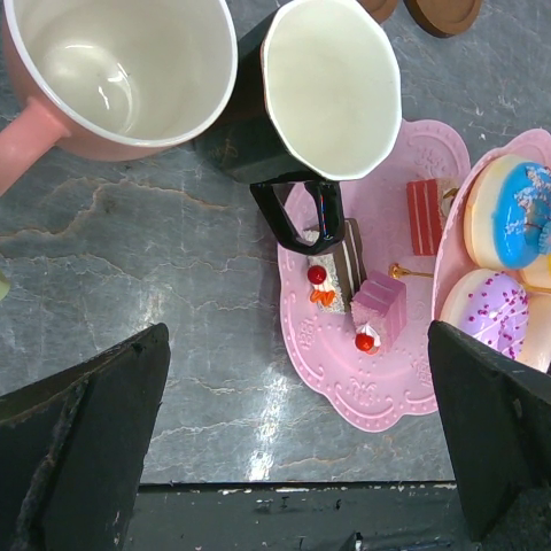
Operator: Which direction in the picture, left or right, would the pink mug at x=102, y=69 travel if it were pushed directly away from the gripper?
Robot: Left
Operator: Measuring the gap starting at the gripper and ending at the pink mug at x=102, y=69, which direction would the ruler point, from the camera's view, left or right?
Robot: Left
